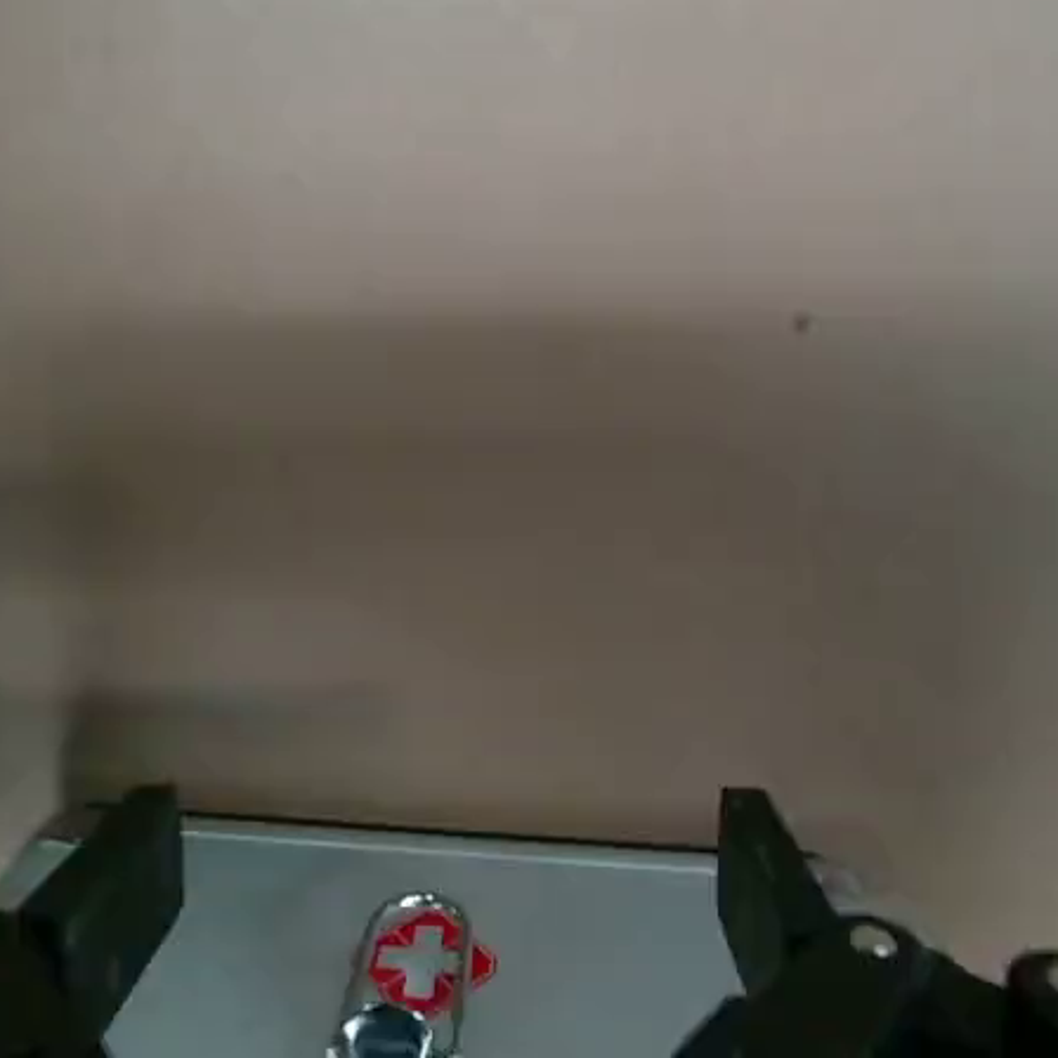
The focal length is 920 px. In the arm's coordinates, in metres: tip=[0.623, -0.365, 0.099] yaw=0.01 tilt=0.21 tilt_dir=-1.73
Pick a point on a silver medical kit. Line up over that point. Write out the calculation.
Silver medical kit: pixel (551, 941)
Where the gripper would land: (493, 568)
Gap right in the image ~ 0.017 m
Gap up in the image ~ -0.085 m
Image right, in the arm's axes = (cos(yaw), sin(yaw)) = (cos(0.01), sin(0.01)) = (1.000, 0.010)
Image up, in the arm's axes = (-sin(yaw), cos(yaw)) = (-0.010, 1.000)
Move = gap right * image right + gap up * image up = 0.017 * (1.000, 0.010) + (-0.085) * (-0.010, 1.000) = (0.018, -0.085) m
New position = tip + move = (0.623, -0.365) + (0.018, -0.085) = (0.641, -0.450) m
Length of the move = sqrt(0.018**2 + (-0.085)**2) = 0.087 m
Lined up to begin with (within 0.02 m)? 0.087 >= 0.02, so no
